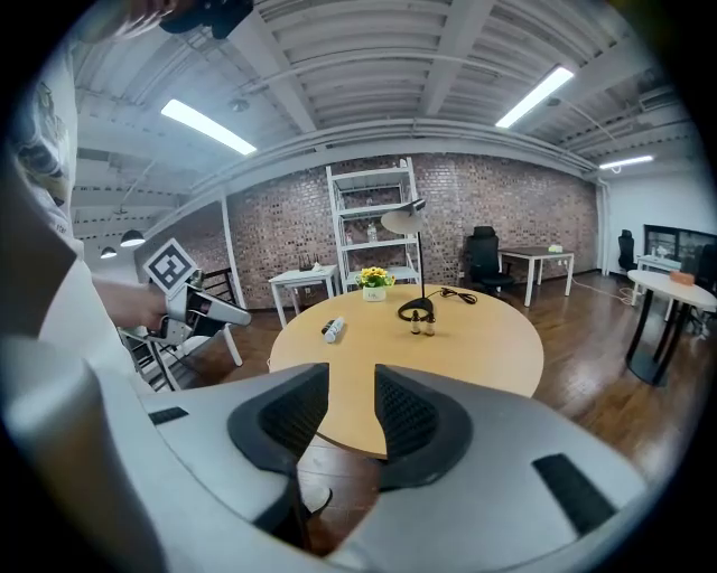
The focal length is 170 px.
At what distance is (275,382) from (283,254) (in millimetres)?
3022

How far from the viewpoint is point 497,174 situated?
82.76 inches

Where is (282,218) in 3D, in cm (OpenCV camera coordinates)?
(-121.5, -102.7, 266.9)

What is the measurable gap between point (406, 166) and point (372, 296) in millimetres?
1728

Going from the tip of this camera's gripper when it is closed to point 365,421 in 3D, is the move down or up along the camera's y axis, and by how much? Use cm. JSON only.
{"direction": "down", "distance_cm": 22.0}

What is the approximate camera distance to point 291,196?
2.57 meters

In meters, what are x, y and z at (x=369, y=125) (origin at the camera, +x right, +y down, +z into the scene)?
(0.195, -2.003, 1.755)

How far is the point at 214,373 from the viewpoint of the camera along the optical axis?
55.16 inches

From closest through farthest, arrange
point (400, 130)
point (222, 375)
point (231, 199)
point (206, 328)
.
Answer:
point (206, 328) < point (222, 375) < point (400, 130) < point (231, 199)

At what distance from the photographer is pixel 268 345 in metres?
1.95

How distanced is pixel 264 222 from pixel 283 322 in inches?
70.79

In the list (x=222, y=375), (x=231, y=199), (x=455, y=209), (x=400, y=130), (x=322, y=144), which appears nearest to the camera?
(x=222, y=375)

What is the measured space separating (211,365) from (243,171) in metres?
3.16

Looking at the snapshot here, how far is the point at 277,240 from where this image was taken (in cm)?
276.1

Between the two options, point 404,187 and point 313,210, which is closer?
point 404,187

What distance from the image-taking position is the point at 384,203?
8.005ft

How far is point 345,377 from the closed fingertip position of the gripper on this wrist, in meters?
0.35

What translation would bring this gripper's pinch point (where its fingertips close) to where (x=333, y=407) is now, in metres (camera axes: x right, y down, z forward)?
(-0.037, 0.221, 0.200)

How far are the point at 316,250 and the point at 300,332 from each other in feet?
7.27

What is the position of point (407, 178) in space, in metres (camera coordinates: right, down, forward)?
(0.819, -1.556, 2.328)

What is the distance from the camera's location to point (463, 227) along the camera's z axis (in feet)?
7.83

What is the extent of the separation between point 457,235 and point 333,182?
6.696 feet

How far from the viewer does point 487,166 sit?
2.10 meters

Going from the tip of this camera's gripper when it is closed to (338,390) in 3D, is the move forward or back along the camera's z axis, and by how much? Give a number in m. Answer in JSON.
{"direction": "forward", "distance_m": 0.248}

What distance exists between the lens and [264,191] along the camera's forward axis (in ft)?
8.53

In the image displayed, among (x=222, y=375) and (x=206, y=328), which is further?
(x=222, y=375)

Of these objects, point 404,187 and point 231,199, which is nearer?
point 404,187
